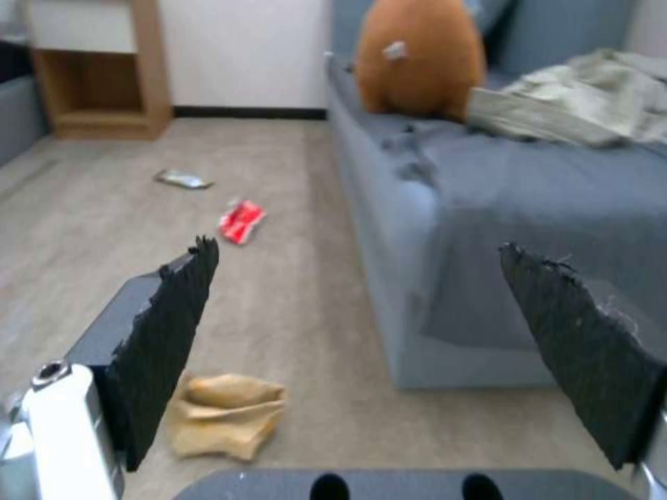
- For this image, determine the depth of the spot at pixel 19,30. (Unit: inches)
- 50.9 in
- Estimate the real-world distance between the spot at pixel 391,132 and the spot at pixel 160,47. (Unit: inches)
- 58.5 in
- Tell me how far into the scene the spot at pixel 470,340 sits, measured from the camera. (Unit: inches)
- 19.5 in
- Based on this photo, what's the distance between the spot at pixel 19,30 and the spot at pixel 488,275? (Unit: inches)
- 69.6 in
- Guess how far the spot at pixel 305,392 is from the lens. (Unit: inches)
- 24.3 in
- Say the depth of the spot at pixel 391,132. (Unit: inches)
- 24.4 in
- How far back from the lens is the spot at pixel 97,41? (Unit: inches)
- 53.2 in
